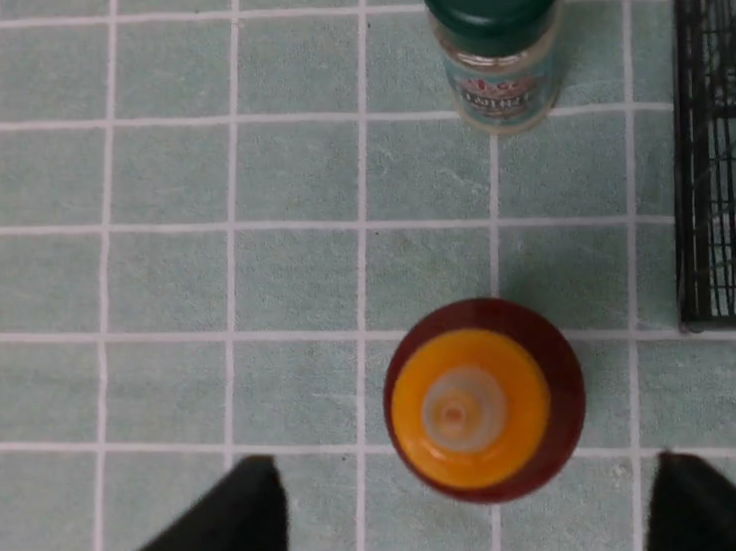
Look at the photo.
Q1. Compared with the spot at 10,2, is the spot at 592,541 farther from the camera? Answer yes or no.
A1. No.

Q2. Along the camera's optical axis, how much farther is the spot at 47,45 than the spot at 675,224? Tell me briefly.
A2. Roughly 5.5 centimetres.

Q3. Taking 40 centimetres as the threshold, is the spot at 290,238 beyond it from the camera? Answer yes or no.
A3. No.

